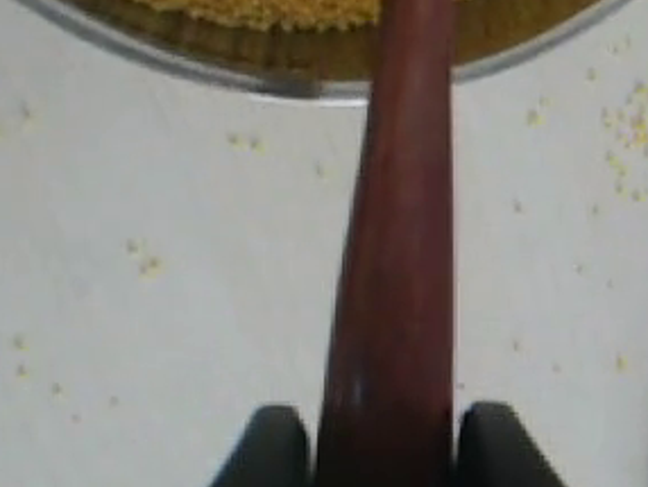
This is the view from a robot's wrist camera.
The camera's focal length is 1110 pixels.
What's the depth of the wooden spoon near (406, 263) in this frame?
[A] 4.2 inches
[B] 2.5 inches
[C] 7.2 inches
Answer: A
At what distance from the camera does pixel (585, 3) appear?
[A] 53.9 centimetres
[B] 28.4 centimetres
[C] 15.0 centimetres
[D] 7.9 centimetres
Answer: C
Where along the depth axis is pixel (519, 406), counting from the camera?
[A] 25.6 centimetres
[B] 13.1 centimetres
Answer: A
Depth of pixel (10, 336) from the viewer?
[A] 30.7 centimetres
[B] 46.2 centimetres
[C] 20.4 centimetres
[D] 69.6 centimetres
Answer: C
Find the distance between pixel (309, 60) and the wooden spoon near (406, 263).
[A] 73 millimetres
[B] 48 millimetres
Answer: B
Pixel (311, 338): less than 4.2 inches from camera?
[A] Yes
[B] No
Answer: B
